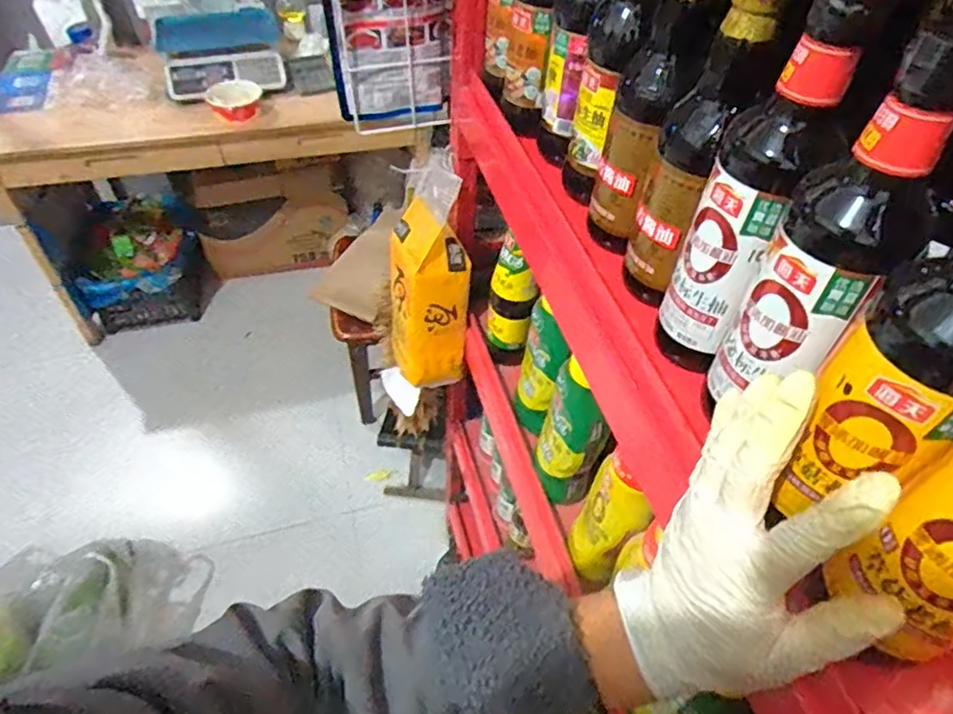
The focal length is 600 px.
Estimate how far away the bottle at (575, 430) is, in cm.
68.7
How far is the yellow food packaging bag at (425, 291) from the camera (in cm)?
92.8
